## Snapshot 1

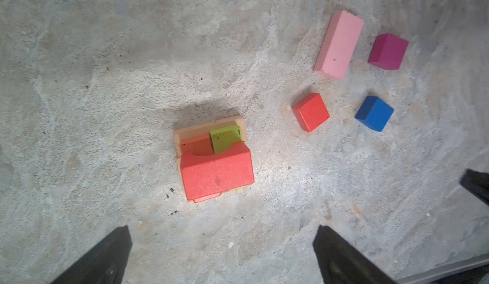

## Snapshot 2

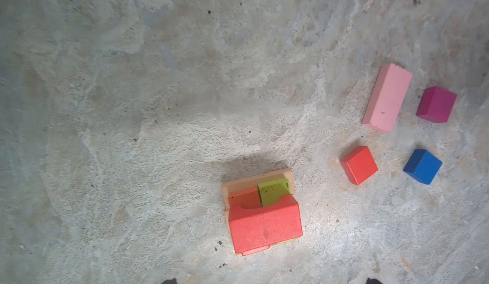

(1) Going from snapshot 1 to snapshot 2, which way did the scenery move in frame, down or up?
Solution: down
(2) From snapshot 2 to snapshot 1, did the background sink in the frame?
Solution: no
